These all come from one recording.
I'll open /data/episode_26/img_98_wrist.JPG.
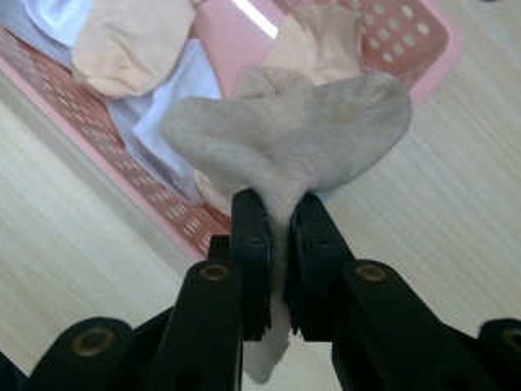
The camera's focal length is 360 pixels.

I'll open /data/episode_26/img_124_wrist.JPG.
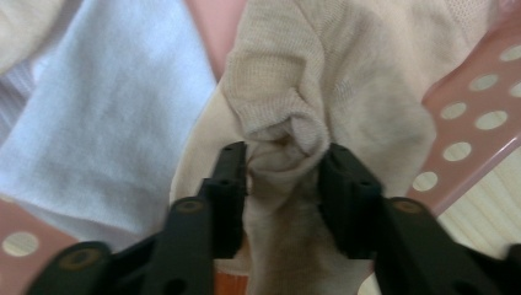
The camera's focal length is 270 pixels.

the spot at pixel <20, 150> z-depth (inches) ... 2.9
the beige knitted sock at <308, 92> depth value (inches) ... 3.3
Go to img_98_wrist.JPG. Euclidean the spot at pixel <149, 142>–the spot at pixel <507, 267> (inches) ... 12.5
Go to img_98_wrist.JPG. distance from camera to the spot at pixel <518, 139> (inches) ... 12.3
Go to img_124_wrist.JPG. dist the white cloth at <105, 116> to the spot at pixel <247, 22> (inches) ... 2.4
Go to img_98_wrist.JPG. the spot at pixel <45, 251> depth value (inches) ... 11.2
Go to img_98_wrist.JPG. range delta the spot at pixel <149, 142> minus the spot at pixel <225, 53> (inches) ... -1.5
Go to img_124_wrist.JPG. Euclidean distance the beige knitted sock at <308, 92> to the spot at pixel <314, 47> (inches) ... 0.6
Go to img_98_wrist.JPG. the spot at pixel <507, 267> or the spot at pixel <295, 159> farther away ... spot at pixel <507, 267>
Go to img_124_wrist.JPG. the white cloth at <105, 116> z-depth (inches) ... 3.4
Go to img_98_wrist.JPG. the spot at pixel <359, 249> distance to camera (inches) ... 12.0
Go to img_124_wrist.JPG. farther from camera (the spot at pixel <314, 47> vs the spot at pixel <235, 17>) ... spot at pixel <235, 17>
